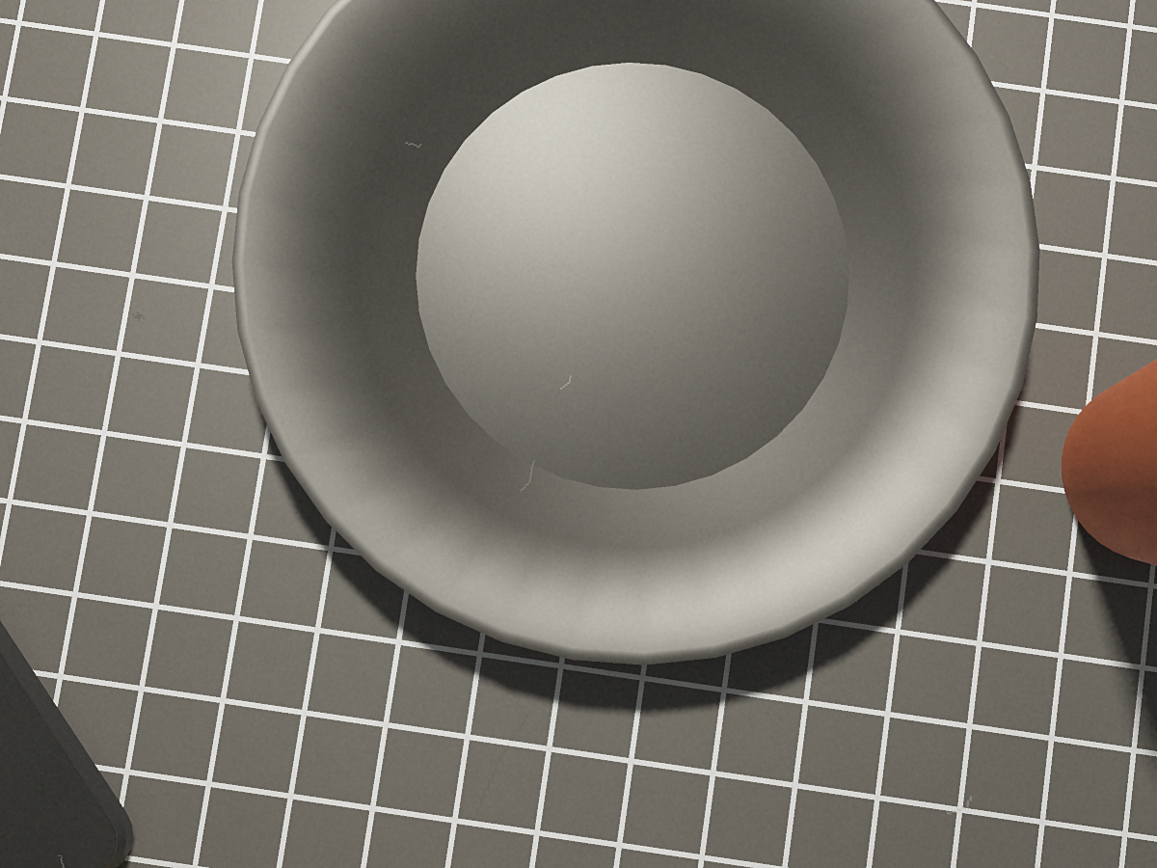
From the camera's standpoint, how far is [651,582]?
12.33 inches

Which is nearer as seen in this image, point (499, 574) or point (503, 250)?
point (499, 574)

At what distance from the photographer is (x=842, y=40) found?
1.069 feet

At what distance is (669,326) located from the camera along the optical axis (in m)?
0.33

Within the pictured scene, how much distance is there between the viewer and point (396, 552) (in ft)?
1.01

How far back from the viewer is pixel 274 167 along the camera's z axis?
1.034 feet

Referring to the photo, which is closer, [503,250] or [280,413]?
[280,413]

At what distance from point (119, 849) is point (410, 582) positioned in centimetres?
10.2

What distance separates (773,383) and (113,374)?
175 millimetres

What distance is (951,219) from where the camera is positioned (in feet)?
1.05

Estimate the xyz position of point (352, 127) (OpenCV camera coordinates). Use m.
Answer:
(-0.059, -0.079, 0.323)

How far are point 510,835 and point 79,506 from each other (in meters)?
0.14

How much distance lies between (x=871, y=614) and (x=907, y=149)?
0.12 meters

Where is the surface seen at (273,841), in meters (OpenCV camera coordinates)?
(-0.079, 0.105, 0.322)

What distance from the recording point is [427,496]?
31.6cm

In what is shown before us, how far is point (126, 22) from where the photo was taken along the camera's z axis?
13.42 inches
